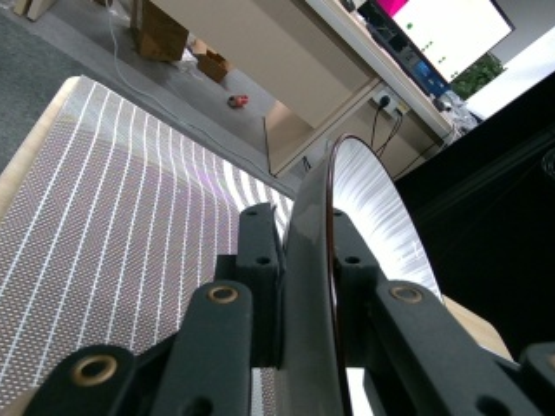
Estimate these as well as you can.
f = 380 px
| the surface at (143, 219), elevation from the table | 0 cm |
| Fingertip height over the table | 12 cm |
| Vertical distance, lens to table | 18 cm |
